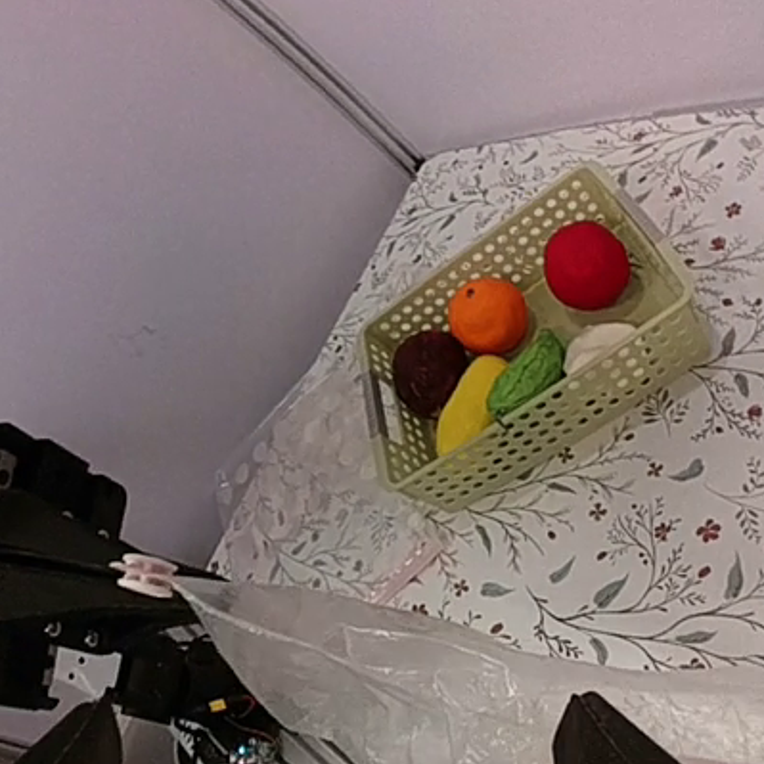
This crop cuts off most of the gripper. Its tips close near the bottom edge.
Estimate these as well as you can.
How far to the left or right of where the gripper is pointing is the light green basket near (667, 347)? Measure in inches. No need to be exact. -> right 10 inches
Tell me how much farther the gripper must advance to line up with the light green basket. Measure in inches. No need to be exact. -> 14 inches
